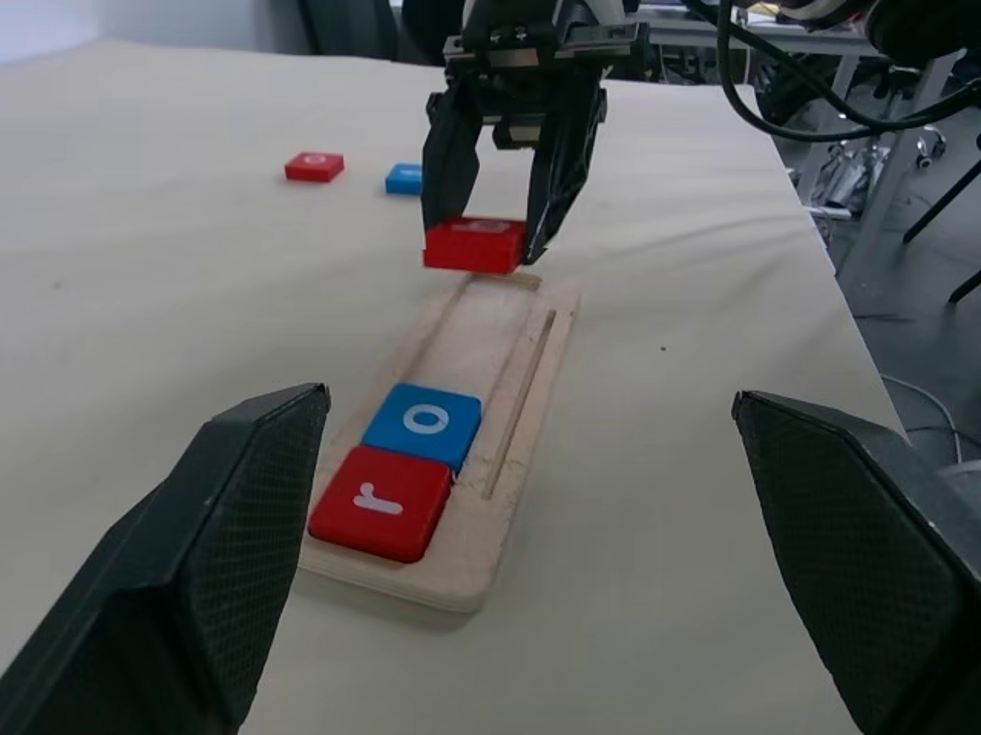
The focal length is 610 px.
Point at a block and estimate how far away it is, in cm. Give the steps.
Location: (379, 509)
Endpoints: (328, 487), (439, 518)
Apparent size = sqrt((439 - 328)**2 + (518 - 487)**2) = 115 px
True size ~ 3.5 cm
Depth = focal length * true size / apparent size = 610 * 3.5 / 115 = 18.6 cm
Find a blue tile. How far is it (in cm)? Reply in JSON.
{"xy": [403, 179], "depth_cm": 38.5}
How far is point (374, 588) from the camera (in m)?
0.163
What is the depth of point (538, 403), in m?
0.230
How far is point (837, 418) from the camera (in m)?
0.080
